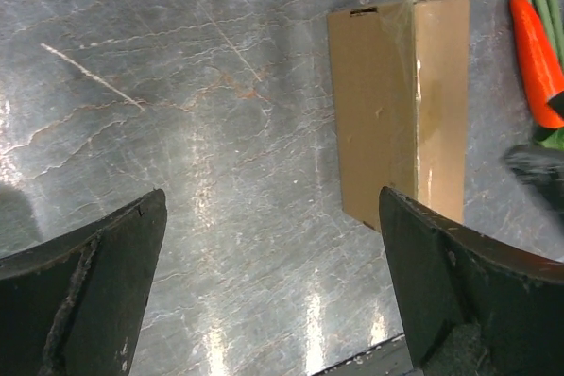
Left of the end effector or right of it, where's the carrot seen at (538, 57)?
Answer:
right
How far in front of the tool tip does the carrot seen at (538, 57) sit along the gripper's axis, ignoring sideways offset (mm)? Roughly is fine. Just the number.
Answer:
265
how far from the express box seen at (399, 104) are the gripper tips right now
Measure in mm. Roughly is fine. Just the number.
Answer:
145
